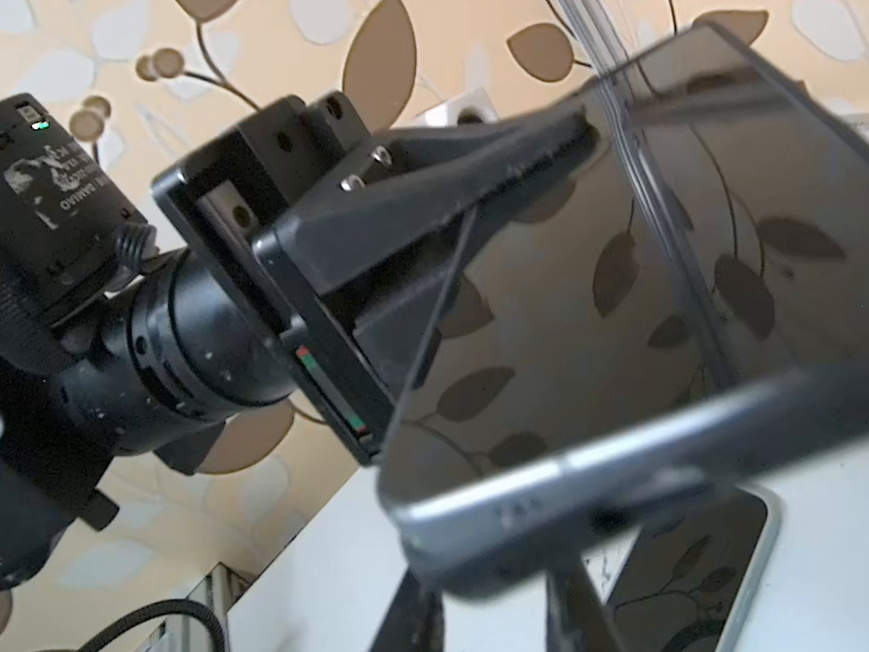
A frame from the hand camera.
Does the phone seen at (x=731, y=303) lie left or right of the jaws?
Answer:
right
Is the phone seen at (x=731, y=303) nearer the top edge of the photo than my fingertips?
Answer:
yes
